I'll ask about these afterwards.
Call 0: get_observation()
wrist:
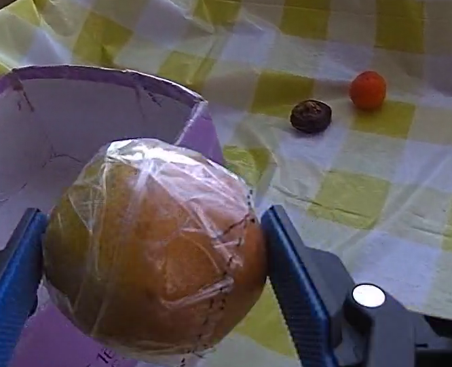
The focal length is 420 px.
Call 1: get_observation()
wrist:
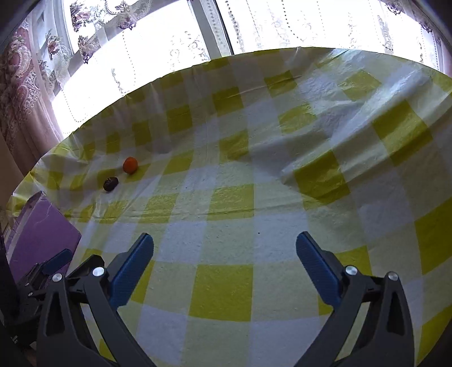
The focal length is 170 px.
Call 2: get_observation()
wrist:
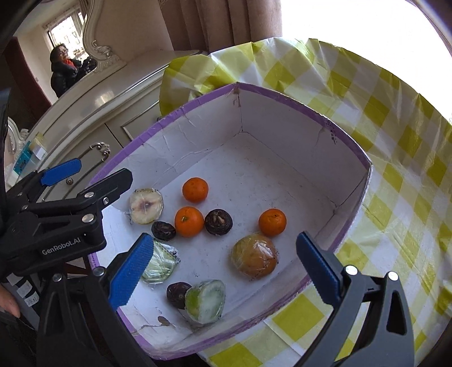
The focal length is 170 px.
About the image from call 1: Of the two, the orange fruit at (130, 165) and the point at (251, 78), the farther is the orange fruit at (130, 165).
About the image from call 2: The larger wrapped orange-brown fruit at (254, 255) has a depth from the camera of 8 inches.
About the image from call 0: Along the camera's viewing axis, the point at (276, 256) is 4 inches out.
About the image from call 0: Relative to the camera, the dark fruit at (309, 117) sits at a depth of 16 inches.
